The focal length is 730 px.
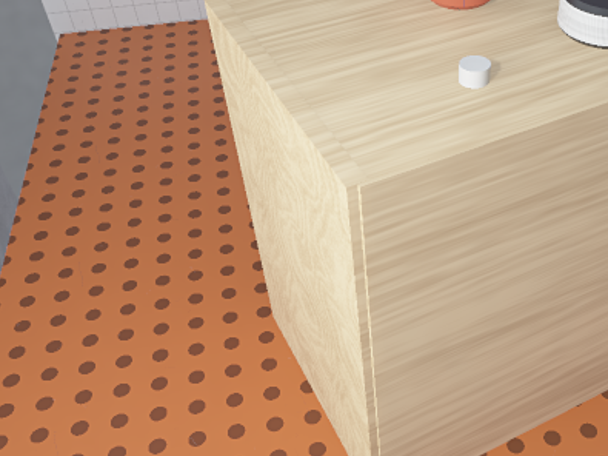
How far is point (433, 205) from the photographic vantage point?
1.737 feet

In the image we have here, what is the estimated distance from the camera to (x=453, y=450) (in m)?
0.781

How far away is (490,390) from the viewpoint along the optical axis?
734 millimetres

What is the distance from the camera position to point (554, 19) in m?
0.636

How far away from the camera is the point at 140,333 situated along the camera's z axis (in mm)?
1019

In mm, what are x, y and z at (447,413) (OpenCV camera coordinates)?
(144, 188, 725)

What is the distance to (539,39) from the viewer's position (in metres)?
0.613

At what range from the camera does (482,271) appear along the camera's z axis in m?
0.603

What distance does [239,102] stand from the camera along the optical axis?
0.725 m

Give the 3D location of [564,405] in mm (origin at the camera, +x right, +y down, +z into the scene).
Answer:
(308, 212, 832)

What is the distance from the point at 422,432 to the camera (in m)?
0.728

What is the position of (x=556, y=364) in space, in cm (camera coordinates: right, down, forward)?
(27.2, 14.7, 75.9)
